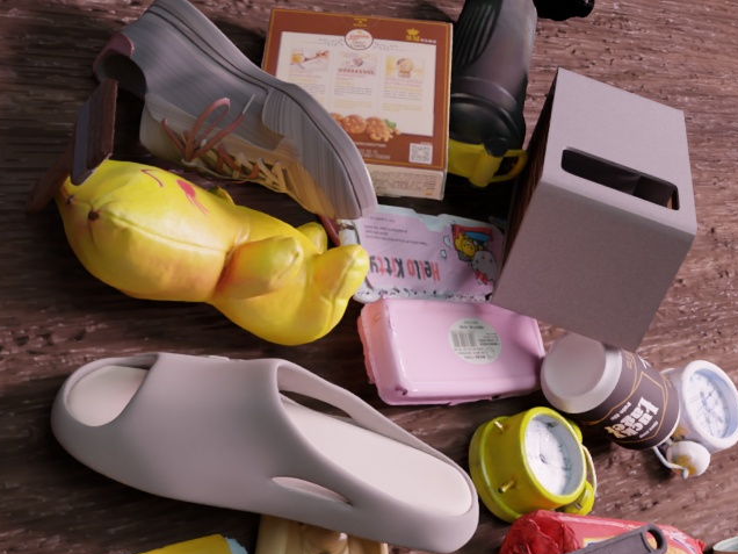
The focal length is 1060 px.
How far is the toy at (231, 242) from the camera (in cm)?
68.3
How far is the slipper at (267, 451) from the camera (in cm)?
63.5
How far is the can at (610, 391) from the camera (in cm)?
86.4
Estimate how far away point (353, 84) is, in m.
0.788
